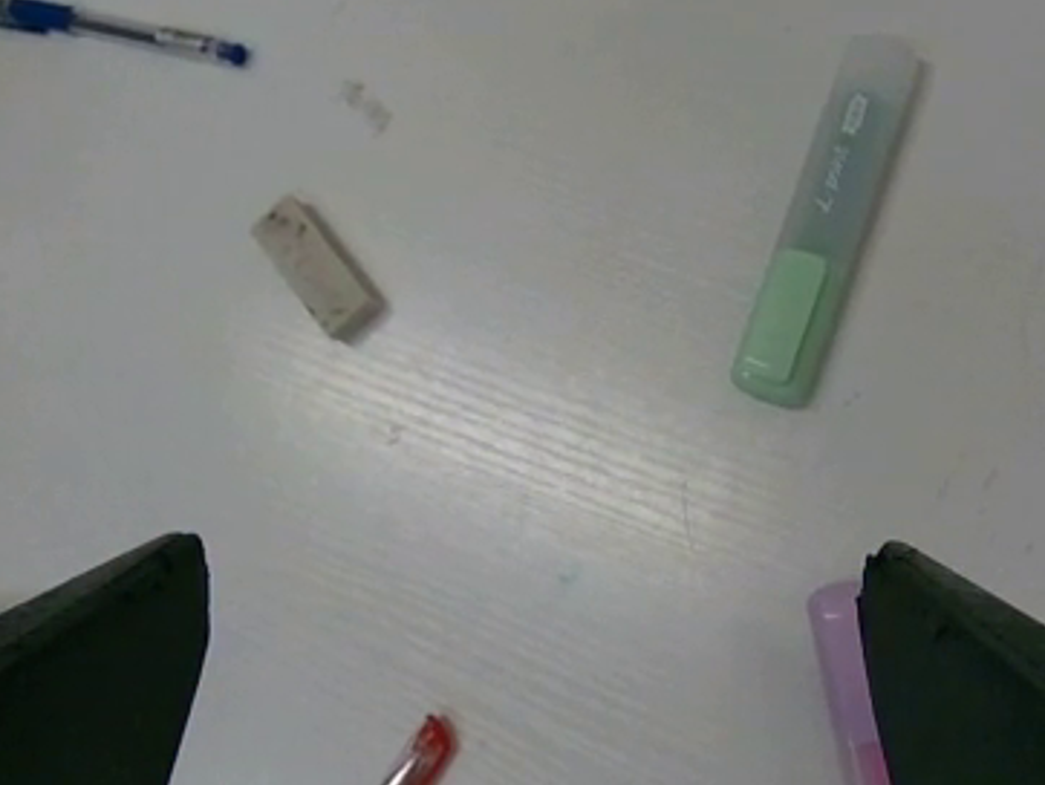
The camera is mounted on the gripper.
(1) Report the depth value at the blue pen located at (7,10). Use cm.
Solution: Around 46.1 cm
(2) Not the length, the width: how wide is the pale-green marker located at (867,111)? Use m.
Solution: Around 0.025 m
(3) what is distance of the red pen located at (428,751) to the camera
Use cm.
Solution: Around 36.6 cm
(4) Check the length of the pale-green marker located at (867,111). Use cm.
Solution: Around 11.9 cm
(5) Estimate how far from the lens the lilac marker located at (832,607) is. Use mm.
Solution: Around 330 mm
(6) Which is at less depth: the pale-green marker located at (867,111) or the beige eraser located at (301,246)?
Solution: The pale-green marker
